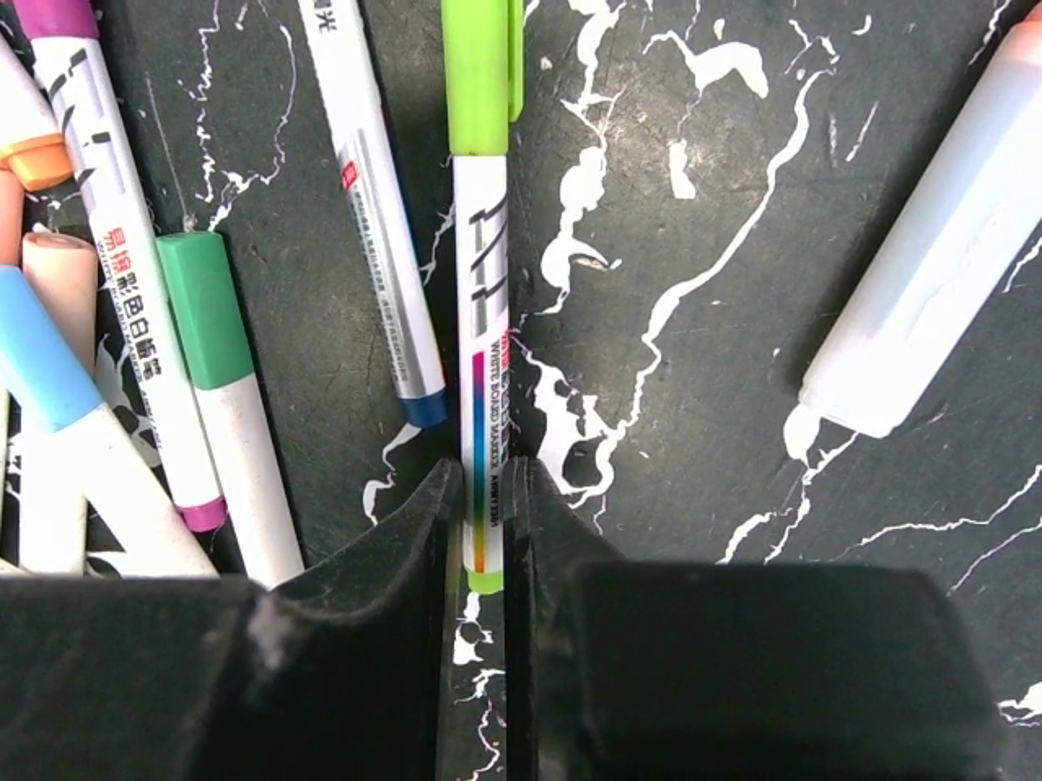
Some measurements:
longest extent of the green pen cap at (192, 259): 3.0 cm
the orange-tipped marker at (35, 155) distance to camera: 11.4 cm
depth reading for the green pen cap at (192, 259): 12.2 cm
